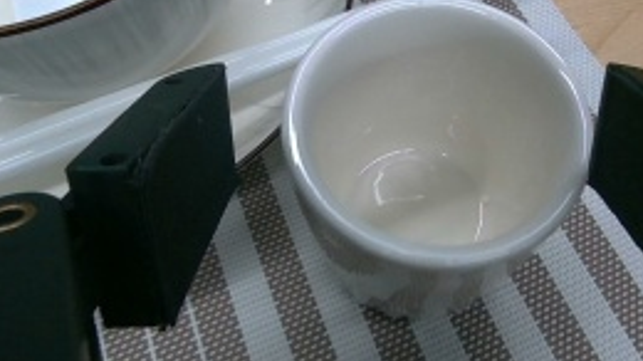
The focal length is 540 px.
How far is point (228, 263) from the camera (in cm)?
16.4
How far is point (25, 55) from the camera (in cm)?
12.1
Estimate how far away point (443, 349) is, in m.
0.153
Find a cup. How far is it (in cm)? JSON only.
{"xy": [436, 119], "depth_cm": 14.3}
